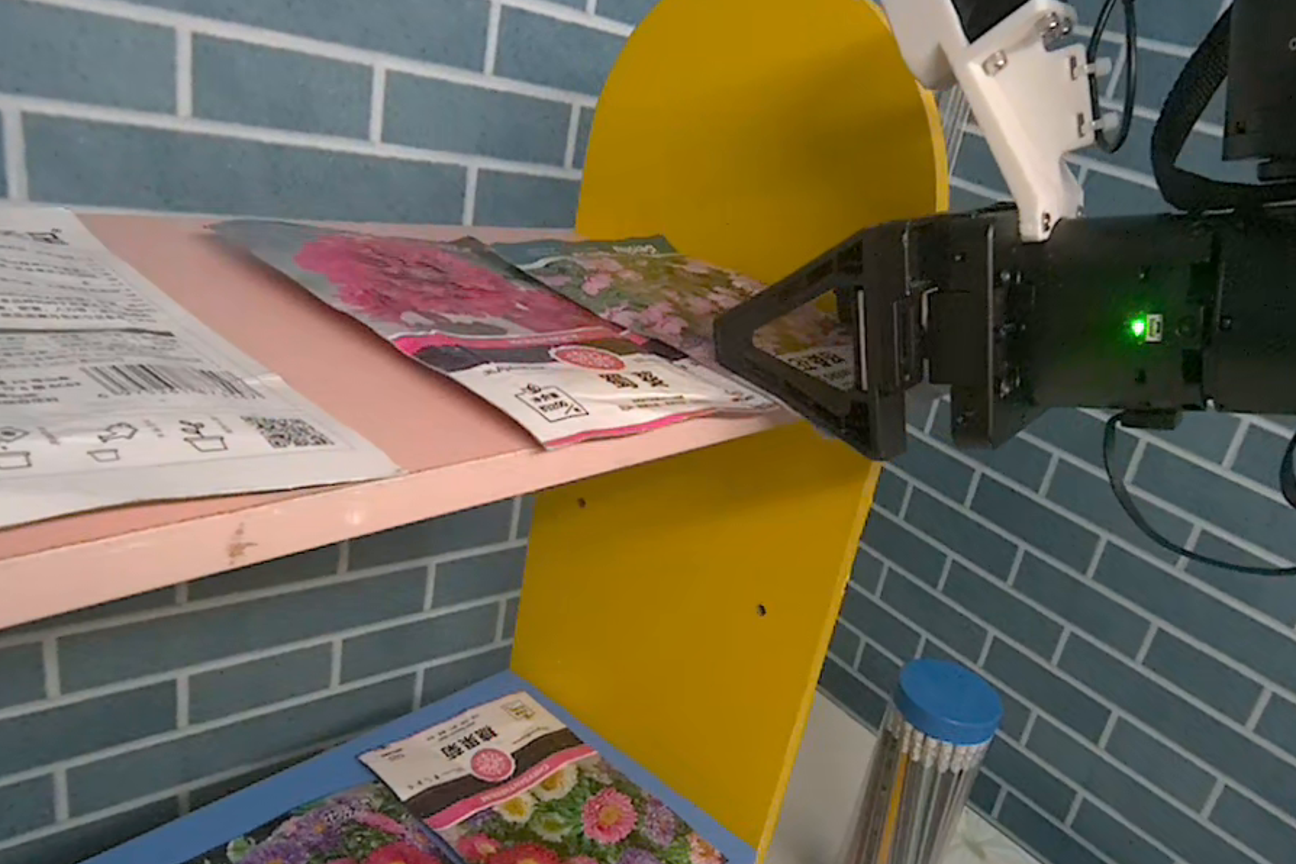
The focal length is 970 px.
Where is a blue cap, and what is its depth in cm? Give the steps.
Pixel: (948, 700)
Edge pixels: (898, 682), (999, 722)
Size in the image = √((999 − 898)² + (722 − 682)²) = 109 px
Actual size ≈ 6.6 cm
Depth = focal length × actual size / size in the image = 970 × 6.6 / 109 = 58.7 cm
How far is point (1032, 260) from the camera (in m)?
0.29
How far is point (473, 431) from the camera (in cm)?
25.4
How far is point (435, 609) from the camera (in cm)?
68.1
